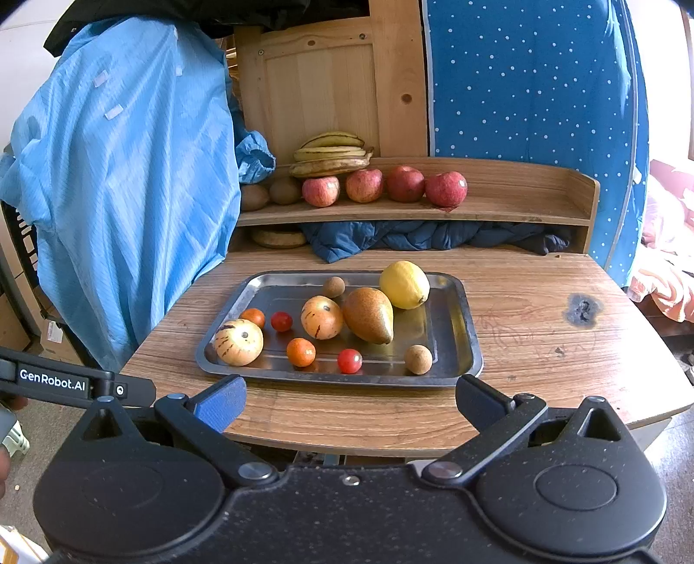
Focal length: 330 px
How far are the small red fruit @ <348, 359> and the lemon @ <403, 280> from each other?
11.9cm.

How far are the dark blue cloth @ <333, 241> and the small brown fruit @ <417, 357> from each other?
27.7cm.

Check which of the pear @ <367, 310> and the dark blue cloth @ <333, 241> is farther from the camera.
The dark blue cloth.

